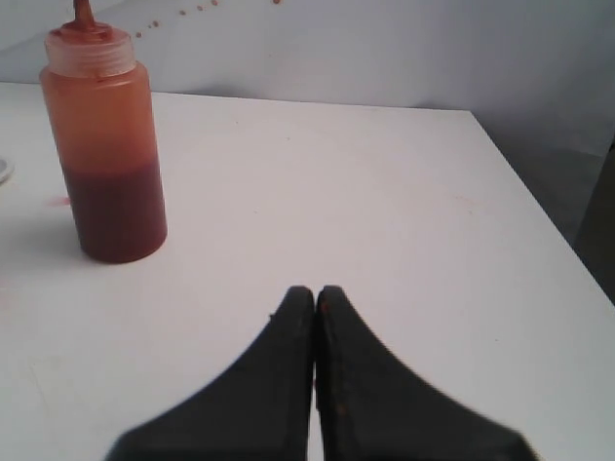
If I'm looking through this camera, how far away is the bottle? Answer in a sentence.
The camera is 33.1 centimeters from the bottle.
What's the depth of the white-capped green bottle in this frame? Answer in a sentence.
The camera can't see the white-capped green bottle from here.
